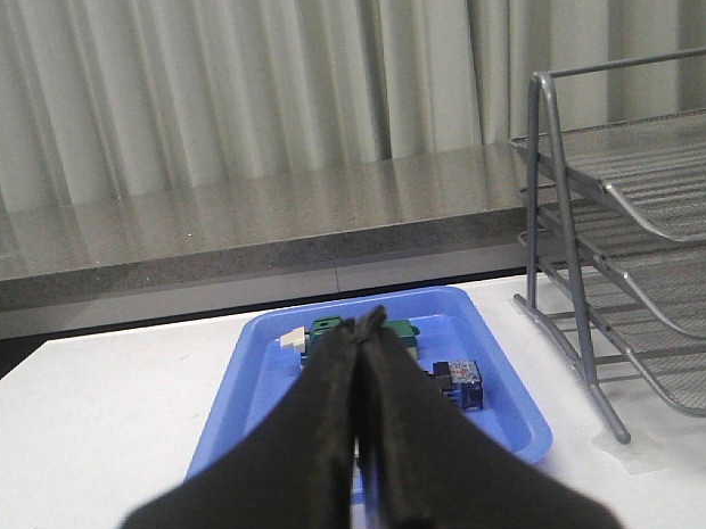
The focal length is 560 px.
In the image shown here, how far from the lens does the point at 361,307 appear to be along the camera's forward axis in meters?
0.668

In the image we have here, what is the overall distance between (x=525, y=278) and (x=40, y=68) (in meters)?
1.147

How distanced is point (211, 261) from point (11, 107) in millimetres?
873

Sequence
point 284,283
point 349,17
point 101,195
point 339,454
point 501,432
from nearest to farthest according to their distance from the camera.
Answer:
point 339,454 → point 501,432 → point 284,283 → point 349,17 → point 101,195

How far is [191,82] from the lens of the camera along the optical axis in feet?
4.182

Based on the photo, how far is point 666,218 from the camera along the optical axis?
38.8 cm

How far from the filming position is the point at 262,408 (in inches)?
20.94

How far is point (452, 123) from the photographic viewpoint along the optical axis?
1268mm

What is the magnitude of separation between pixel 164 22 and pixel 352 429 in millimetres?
1321

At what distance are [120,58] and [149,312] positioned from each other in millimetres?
749

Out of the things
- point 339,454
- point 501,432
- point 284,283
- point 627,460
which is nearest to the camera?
point 339,454

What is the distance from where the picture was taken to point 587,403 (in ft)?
1.541

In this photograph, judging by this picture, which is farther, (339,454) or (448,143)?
(448,143)

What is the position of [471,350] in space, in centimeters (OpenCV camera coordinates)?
(11.7, 8.5, 55.5)

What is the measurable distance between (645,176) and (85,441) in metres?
0.574

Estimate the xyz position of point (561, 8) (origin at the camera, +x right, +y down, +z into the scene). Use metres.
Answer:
(0.463, -0.568, 1.217)

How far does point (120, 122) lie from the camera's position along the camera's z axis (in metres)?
1.283

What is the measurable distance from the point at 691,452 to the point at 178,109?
3.896 ft

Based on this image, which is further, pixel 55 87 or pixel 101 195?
pixel 101 195

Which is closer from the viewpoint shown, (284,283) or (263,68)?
(284,283)

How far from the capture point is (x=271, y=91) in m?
1.288

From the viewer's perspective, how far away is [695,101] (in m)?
1.270

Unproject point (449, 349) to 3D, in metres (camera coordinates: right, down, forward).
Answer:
(0.100, 0.088, 0.583)
